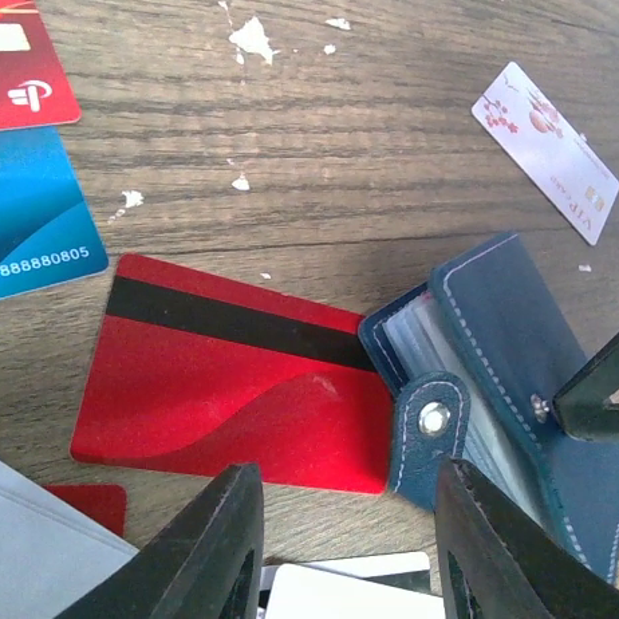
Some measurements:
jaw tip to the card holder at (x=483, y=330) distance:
3 inches
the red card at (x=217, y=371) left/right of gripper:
left
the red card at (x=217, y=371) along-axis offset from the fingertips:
2 inches
